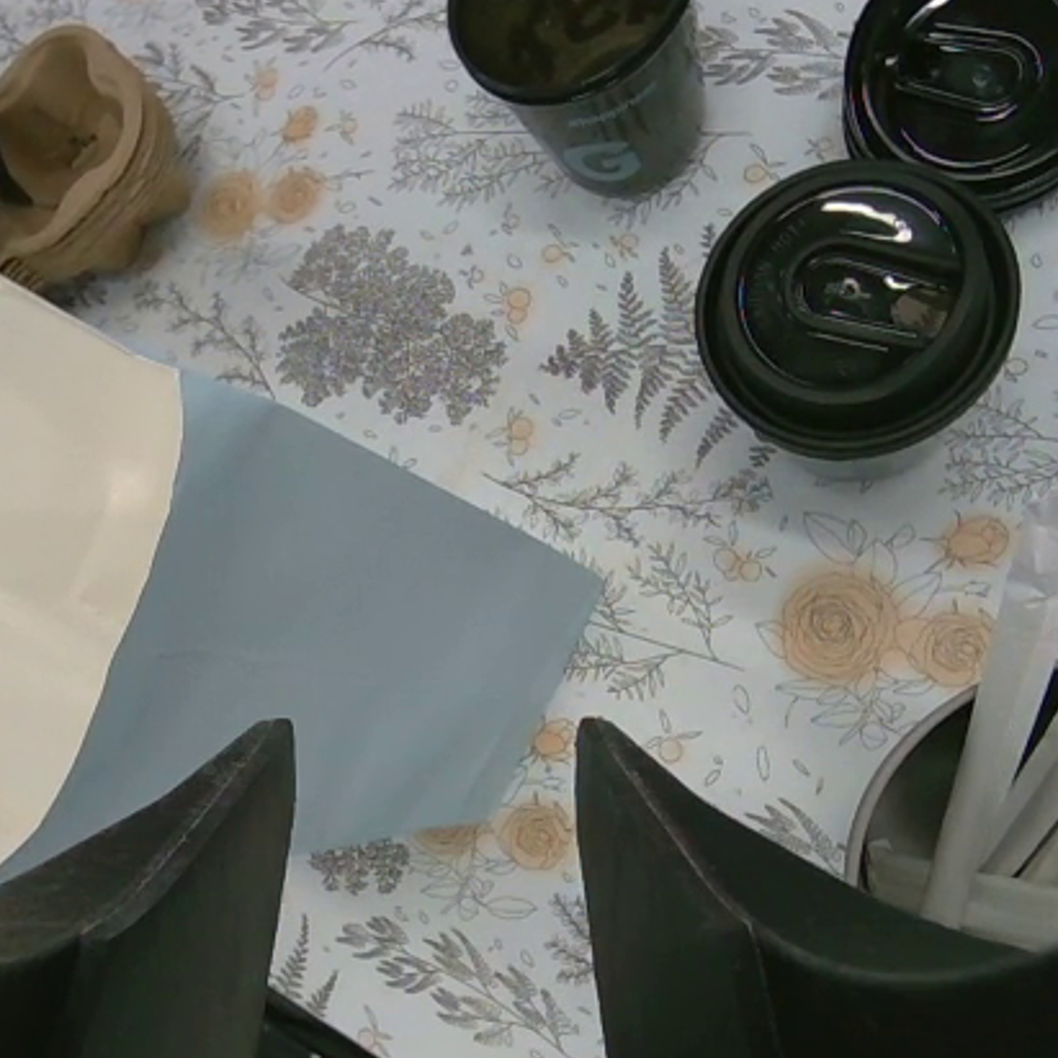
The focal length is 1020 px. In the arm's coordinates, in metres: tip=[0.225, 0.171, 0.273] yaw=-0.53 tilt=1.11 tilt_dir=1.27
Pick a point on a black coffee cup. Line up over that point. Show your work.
Black coffee cup: pixel (552, 47)
Where the gripper would land: (725, 780)
Gap right in the image ≈ -0.047 m
Gap up in the image ≈ 0.298 m
Image right, in the arm's axes = (cos(yaw), sin(yaw)) = (cos(-0.53), sin(-0.53)) = (0.863, -0.506)
Image up, in the arm's axes = (-sin(yaw), cos(yaw)) = (0.506, 0.863)
Move = gap right × image right + gap up × image up = -0.047 × (0.863, -0.506) + 0.298 × (0.506, 0.863) = (0.110, 0.281) m
New position = tip + move = (0.225, 0.171) + (0.110, 0.281) = (0.335, 0.452) m
Length of the move = √(0.110² + 0.281²) = 0.302 m
Lined up to begin with (within 0.02 m)? 0.302 ≥ 0.02, so no
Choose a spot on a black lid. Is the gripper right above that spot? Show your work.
Black lid: pixel (992, 86)
Where the gripper would land: (725, 780)
Gap right in the image ≈ 0.108 m
Gap up in the image ≈ 0.230 m
Image right, in the arm's axes = (cos(yaw), sin(yaw)) = (cos(-0.53), sin(-0.53)) = (0.863, -0.506)
Image up, in the arm's axes = (-sin(yaw), cos(yaw)) = (0.506, 0.863)
Move = gap right × image right + gap up × image up = 0.108 × (0.863, -0.506) + 0.230 × (0.506, 0.863) = (0.210, 0.144) m
New position = tip + move = (0.225, 0.171) + (0.210, 0.144) = (0.435, 0.315) m
Length of the move = √(0.210² + 0.144²) = 0.255 m
Lined up (within 0.02 m)? 0.255 ≥ 0.02, so no
